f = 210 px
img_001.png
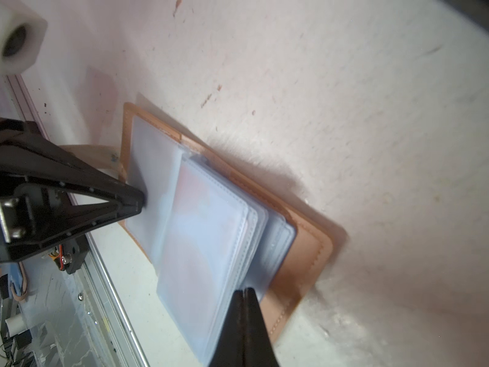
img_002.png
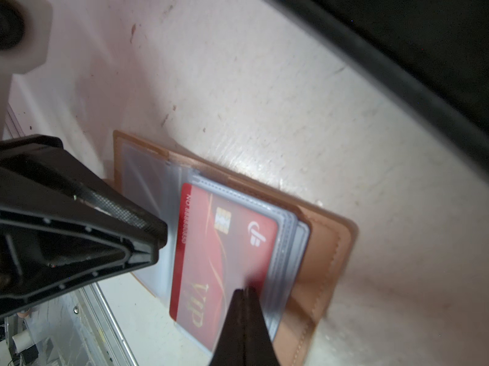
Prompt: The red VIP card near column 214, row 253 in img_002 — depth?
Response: 10.4 cm

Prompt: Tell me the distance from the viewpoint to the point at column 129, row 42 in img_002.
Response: 12.8 cm

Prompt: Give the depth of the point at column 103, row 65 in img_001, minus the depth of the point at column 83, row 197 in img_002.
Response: 6.0 cm

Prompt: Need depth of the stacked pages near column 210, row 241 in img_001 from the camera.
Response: 10.4 cm

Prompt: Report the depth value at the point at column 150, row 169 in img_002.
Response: 13.2 cm

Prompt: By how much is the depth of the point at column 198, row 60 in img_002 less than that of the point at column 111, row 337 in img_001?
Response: 13.8 cm

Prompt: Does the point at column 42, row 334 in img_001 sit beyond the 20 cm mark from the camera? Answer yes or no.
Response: Yes

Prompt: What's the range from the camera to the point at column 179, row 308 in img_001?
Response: 12.8 cm

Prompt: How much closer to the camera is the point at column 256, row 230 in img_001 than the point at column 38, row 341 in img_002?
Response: 39.3 cm

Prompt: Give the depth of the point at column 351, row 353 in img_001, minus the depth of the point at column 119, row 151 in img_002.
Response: -5.8 cm

